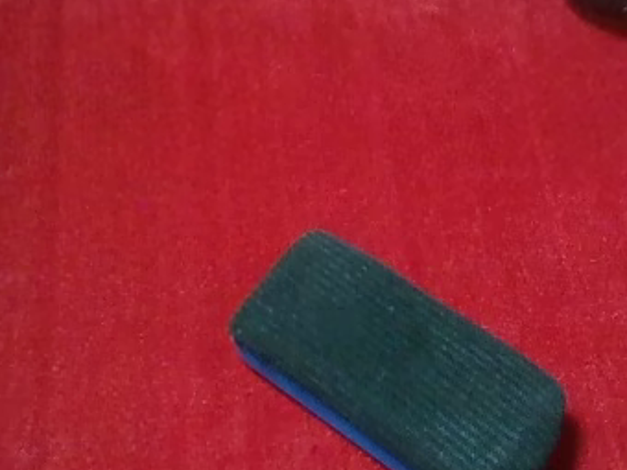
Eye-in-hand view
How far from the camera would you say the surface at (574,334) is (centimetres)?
40.6

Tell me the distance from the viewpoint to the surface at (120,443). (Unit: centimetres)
39.4

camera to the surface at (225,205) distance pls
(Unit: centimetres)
44.8

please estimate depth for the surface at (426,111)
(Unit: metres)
0.469

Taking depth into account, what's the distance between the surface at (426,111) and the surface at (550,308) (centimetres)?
10.5

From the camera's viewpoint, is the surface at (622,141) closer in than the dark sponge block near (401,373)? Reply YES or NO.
NO

